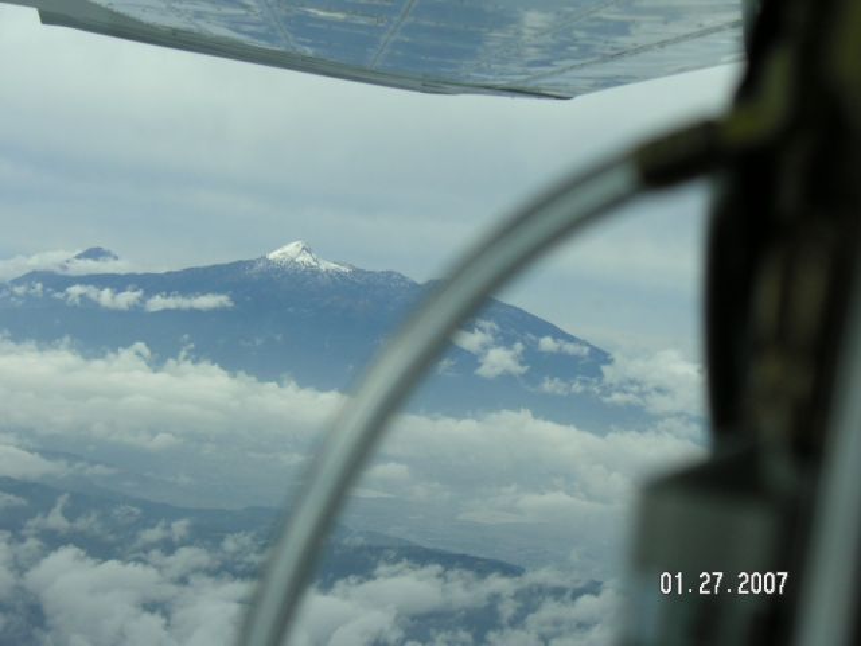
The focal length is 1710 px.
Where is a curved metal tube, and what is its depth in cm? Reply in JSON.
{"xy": [410, 369], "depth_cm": 50.0}
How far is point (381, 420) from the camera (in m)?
0.506
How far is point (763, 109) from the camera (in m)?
0.483
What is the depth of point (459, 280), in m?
0.499
